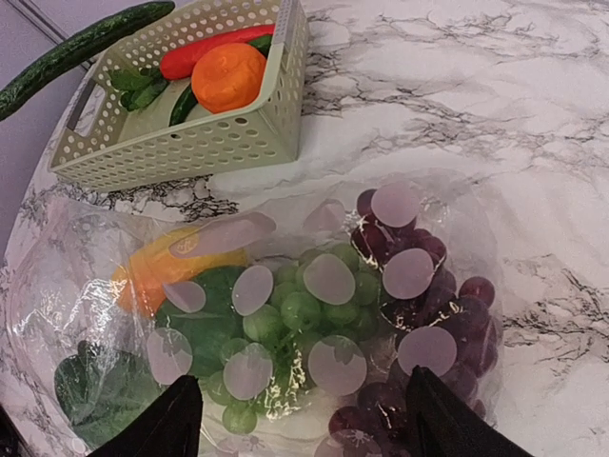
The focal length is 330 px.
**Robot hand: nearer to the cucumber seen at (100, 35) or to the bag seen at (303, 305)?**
the bag

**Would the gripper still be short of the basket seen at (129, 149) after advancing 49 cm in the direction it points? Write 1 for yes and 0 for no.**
0

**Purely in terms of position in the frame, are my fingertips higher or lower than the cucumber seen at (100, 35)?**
lower

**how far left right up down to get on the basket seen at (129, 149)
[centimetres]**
left by 14.9 cm, up by 3.3 cm

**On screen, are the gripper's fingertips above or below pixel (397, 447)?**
above

